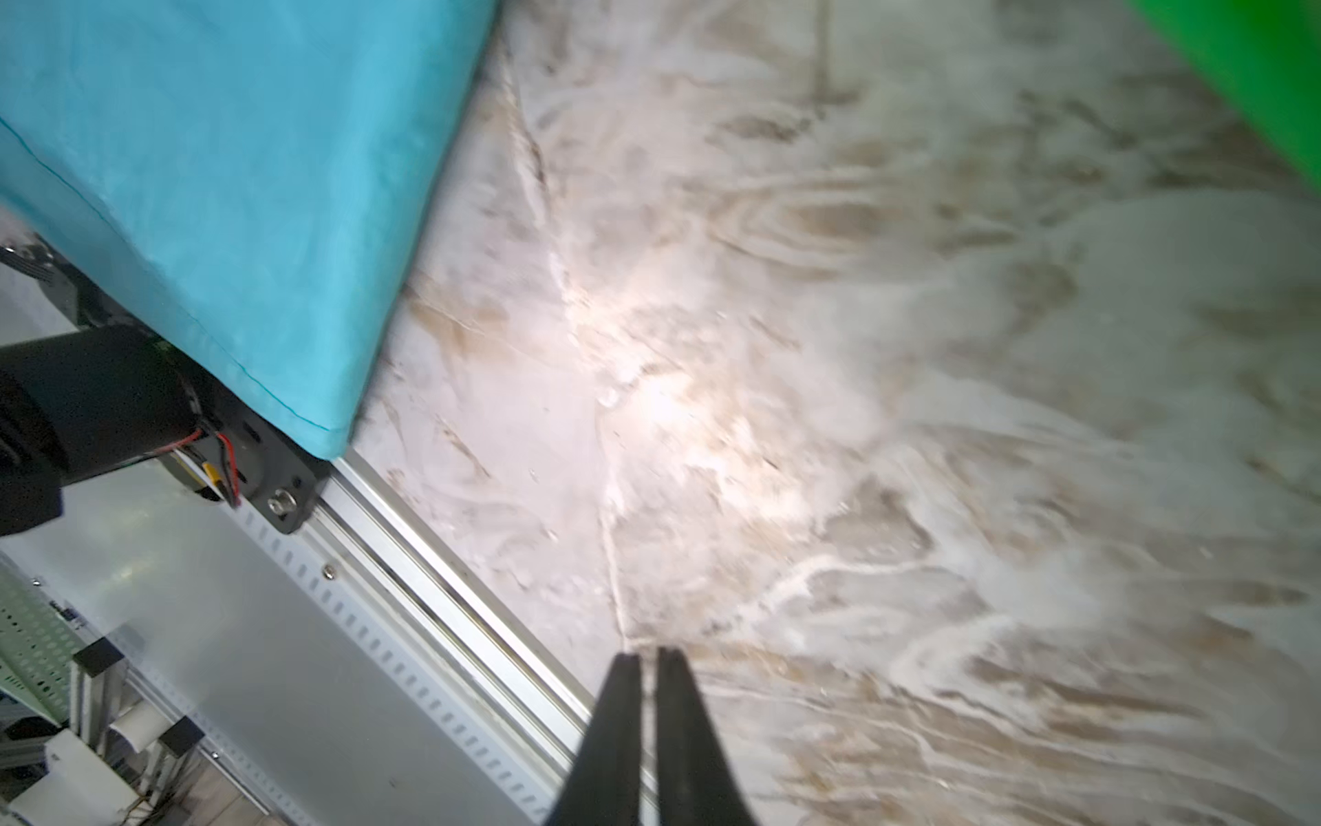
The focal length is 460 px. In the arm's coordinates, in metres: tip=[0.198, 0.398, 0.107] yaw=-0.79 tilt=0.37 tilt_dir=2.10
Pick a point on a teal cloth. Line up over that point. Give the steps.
Teal cloth: pixel (222, 142)
Spot straight below the gripper: (739, 466)
Gap right in the image ≈ -0.192 m
Gap up in the image ≈ 0.106 m
Image right, in the arm's axes = (cos(yaw), sin(yaw)) = (cos(-0.79), sin(-0.79)) = (0.704, -0.710)
Image up, in the arm's axes = (-sin(yaw), cos(yaw)) = (0.710, 0.704)
Move = gap right × image right + gap up × image up = -0.192 × (0.704, -0.710) + 0.106 × (0.710, 0.704) = (-0.060, 0.211) m
Target = tip + move = (0.198, 0.398) + (-0.060, 0.211) = (0.138, 0.609) m
Length of the move = √((-0.060)² + 0.211²) = 0.219 m
Lined up before moving (within 0.02 m)? 0.219 ≥ 0.02, so no
